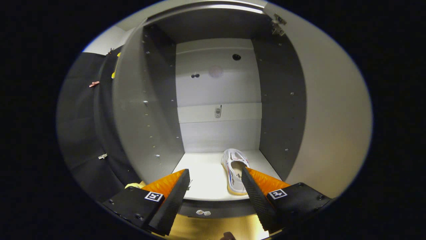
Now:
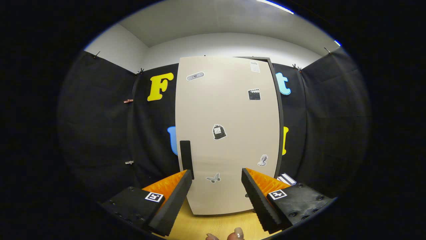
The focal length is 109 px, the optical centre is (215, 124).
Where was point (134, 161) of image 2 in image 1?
[107, 154]
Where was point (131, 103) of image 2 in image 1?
[96, 86]
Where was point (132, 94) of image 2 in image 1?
[99, 75]
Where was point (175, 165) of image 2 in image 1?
hidden
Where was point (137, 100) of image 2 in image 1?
[103, 82]
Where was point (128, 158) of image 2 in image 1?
[101, 152]
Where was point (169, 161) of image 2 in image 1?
hidden
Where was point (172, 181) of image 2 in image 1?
on the gripper
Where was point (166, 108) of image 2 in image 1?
hidden
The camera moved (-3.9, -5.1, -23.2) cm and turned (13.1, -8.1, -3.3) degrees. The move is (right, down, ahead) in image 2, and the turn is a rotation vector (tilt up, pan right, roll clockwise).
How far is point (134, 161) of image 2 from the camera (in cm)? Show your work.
Match in image 1: (107, 154)
Lens distortion: too large to triangulate
Depth by eye: about 78.2 cm
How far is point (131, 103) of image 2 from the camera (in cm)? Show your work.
Match in image 1: (96, 86)
Lens distortion: too large to triangulate
Depth by eye: about 80.9 cm
